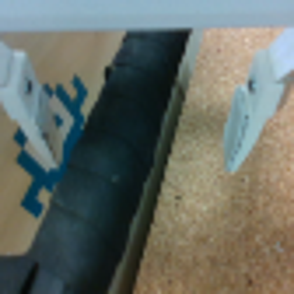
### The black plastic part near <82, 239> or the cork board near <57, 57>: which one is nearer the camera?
the black plastic part

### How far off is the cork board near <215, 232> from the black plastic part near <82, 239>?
17.3 cm

